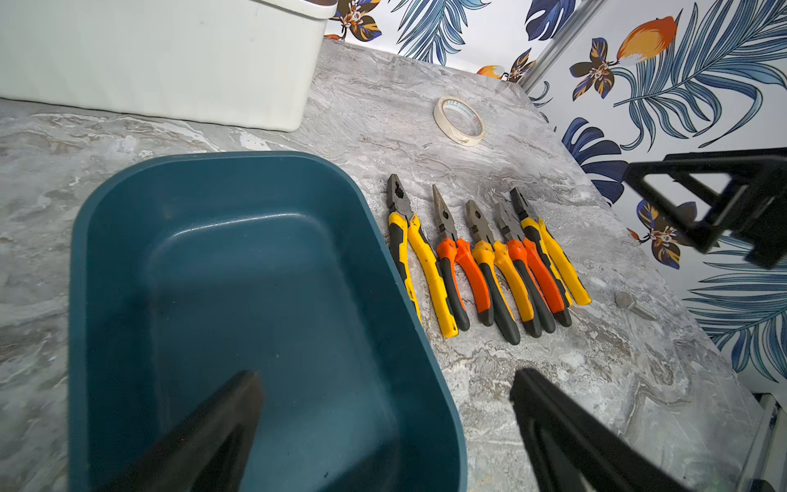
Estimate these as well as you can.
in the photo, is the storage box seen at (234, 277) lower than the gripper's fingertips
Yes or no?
No.
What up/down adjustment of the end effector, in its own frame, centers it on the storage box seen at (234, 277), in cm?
Down: 3.4 cm.
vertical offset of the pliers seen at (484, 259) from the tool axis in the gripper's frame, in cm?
Down: 7.8 cm.
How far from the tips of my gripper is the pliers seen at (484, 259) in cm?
~24.3 cm.
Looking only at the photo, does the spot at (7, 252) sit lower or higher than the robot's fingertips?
Higher.
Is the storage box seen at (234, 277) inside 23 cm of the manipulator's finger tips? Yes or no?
Yes.
